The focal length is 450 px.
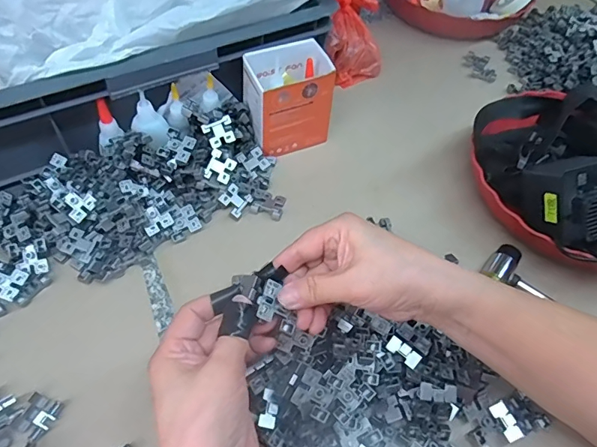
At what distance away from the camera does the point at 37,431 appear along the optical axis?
1.085 feet

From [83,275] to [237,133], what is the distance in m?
0.21

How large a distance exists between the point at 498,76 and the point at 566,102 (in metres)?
0.18

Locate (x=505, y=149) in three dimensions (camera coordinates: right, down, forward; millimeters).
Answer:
(218, -78, 467)

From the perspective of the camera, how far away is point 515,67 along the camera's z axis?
65.5 centimetres

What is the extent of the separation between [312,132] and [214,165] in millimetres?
123

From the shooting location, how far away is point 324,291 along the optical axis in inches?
11.54

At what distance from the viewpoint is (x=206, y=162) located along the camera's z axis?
1.543 ft

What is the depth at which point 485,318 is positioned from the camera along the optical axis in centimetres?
29.9

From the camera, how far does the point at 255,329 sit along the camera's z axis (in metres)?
0.32

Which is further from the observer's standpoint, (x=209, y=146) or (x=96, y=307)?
(x=209, y=146)

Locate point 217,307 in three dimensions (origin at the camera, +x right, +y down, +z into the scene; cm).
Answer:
(-5.5, 5.7, 30.2)

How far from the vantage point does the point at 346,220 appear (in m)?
0.31

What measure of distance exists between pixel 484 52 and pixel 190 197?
0.50 metres

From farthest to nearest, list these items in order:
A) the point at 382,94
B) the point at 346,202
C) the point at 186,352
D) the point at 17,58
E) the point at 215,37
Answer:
the point at 382,94
the point at 346,202
the point at 215,37
the point at 17,58
the point at 186,352

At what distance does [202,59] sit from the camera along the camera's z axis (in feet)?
1.45

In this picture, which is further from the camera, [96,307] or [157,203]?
[157,203]

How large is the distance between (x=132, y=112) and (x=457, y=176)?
0.36m

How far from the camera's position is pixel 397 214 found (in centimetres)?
48.9

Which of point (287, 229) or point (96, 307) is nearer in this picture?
point (96, 307)

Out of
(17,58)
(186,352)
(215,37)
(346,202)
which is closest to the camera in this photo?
(186,352)

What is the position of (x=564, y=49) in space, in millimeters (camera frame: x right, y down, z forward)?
(386, -253, 647)

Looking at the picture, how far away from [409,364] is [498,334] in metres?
0.08
